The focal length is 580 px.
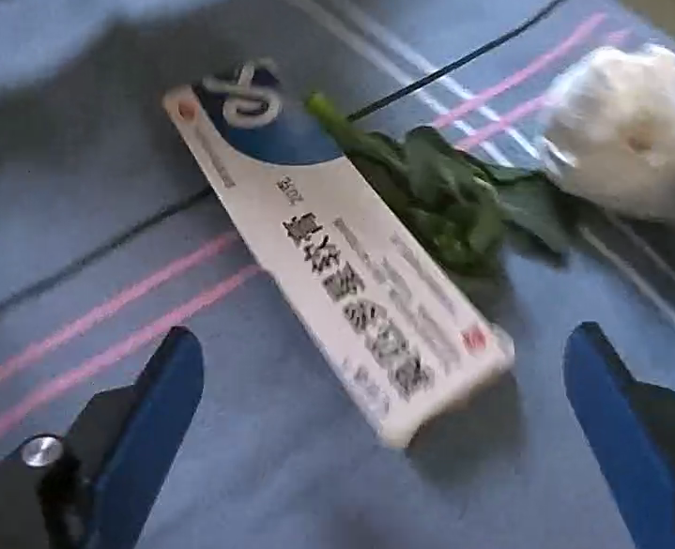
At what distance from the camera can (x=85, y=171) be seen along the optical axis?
7.70 inches

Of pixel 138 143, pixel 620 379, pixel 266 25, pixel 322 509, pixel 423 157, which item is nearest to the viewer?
pixel 620 379

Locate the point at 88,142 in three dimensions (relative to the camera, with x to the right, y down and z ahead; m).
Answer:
(-0.096, -0.047, 0.202)

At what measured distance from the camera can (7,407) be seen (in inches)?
6.00

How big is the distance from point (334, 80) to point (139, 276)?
0.107 m

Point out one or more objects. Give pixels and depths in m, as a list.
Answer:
- crumpled white tissue wad (637,136): 0.162 m
- green leaf (450,192): 0.171 m
- blue striped cloth (112,251): 0.180 m

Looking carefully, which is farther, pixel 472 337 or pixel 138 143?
pixel 138 143

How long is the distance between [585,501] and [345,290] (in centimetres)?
8.9

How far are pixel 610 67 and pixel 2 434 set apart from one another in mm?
219

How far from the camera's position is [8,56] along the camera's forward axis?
225mm

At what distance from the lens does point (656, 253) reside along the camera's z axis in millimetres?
177

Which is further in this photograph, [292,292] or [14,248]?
[14,248]

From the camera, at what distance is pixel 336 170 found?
0.554ft

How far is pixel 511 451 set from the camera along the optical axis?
15.0 cm

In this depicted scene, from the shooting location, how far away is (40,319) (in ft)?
0.548

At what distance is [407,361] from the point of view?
143mm

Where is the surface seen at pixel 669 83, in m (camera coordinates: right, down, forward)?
(0.104, -0.057, 0.153)

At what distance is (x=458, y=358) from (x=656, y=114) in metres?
0.099
